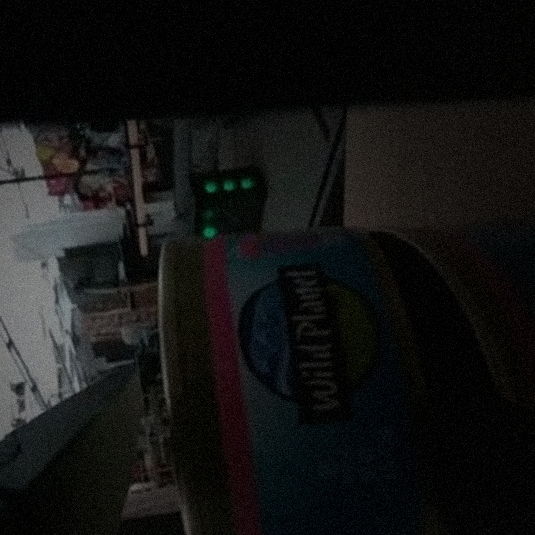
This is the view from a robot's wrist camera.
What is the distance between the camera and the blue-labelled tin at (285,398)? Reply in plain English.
The camera sees the blue-labelled tin at (285,398) at a depth of 10 cm.
